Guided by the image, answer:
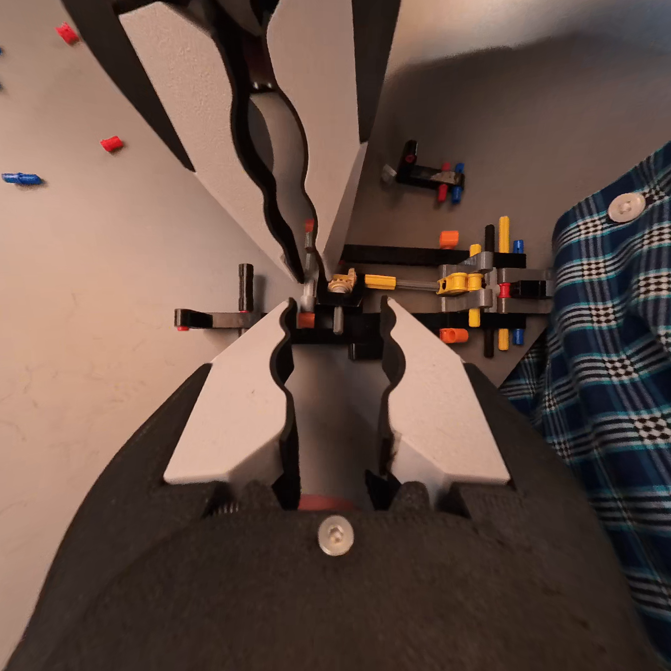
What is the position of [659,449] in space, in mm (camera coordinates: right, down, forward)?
(89, 31, 80)

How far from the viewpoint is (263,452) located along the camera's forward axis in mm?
67

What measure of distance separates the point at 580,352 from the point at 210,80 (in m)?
0.150

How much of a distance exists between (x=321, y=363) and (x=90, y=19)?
141 millimetres

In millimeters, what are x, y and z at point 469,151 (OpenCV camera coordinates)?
(81, -112, 175)

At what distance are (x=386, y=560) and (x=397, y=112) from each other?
0.219 meters

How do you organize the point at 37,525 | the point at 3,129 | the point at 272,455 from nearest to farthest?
the point at 272,455, the point at 37,525, the point at 3,129

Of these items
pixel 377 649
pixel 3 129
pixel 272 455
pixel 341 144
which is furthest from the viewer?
pixel 3 129

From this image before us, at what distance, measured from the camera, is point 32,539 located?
0.142m

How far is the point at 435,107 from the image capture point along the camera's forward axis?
17.9cm

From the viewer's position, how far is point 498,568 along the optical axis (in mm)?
46

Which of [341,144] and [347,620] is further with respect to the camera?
[341,144]

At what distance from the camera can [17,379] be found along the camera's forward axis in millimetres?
152

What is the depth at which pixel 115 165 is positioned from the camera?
0.553ft

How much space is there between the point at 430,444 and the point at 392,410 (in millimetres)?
13

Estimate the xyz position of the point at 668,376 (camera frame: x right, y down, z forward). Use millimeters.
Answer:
(96, 11, 84)

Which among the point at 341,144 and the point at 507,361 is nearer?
the point at 341,144

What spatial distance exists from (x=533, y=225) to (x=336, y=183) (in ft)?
0.429

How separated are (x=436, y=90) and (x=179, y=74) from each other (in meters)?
0.161

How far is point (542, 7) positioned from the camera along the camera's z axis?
0.622 feet

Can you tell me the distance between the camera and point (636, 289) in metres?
0.091

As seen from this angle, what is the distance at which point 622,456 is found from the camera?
0.085 metres

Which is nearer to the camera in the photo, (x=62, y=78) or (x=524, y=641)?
(x=524, y=641)
